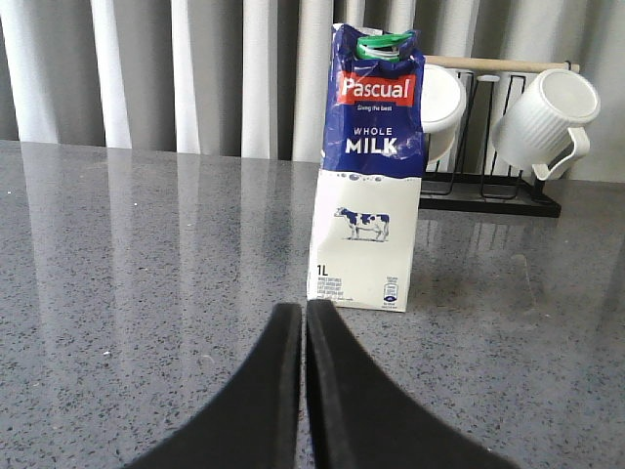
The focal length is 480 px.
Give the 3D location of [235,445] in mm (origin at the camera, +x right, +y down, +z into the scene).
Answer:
(-10, 30, 62)

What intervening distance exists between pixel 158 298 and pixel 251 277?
0.08 metres

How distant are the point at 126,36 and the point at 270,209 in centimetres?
38.2

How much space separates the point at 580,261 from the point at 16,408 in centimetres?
48.1

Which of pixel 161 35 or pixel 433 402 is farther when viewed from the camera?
pixel 161 35

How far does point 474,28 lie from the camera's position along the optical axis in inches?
27.53

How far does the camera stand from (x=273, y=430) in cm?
6.5

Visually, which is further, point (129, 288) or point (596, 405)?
point (129, 288)

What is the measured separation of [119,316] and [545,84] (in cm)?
48.9

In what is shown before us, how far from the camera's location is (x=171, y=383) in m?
0.28

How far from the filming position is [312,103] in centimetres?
74.7

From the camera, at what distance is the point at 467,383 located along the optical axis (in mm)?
294

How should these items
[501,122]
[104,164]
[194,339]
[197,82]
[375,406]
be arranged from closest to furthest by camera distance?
[375,406]
[194,339]
[501,122]
[104,164]
[197,82]

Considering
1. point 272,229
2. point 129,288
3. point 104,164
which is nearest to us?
point 129,288

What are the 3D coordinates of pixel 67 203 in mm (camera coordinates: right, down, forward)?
(-275, -10, 542)

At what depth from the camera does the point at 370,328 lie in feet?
1.12

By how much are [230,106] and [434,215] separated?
393 mm

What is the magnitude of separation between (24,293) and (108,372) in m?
0.13

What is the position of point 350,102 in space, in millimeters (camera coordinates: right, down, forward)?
(24, -71, 306)

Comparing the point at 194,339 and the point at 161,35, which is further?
the point at 161,35

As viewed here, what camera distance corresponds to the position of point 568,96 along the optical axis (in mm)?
530

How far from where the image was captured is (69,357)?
11.78 inches

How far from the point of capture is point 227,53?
29.64 inches
